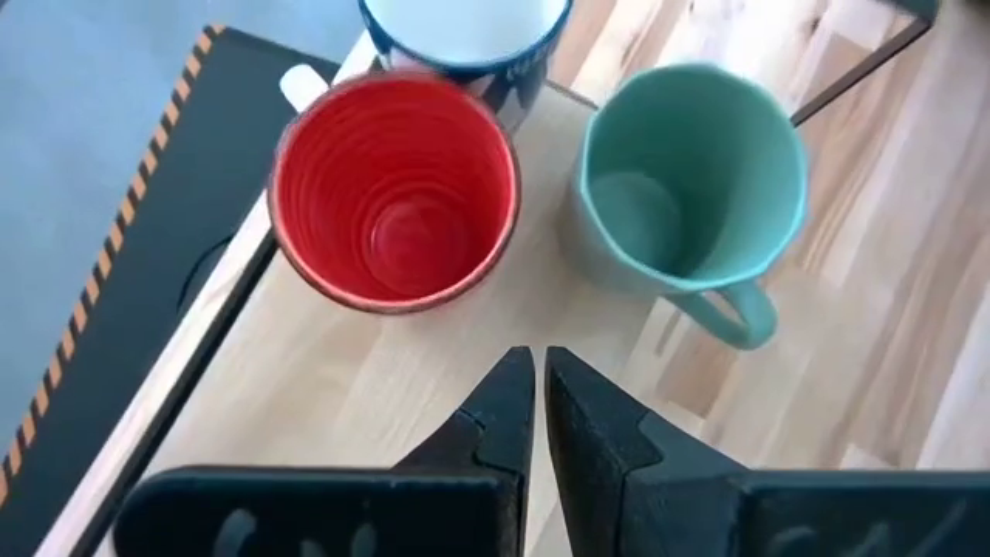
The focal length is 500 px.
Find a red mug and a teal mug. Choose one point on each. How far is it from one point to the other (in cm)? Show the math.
Red mug: pixel (393, 189), depth ≈ 23.6 cm
Teal mug: pixel (692, 183), depth ≈ 25.4 cm
Offset across the image ≈ 14.8 cm
Depth offset = 25.4 − 23.6 = 1.8 cm
Total distance = √(offset across the image² + depth offset²) = √(14.8² + 1.8²) = 14.9 cm
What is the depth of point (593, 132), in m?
0.193
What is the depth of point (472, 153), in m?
0.203
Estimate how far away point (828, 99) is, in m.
0.347
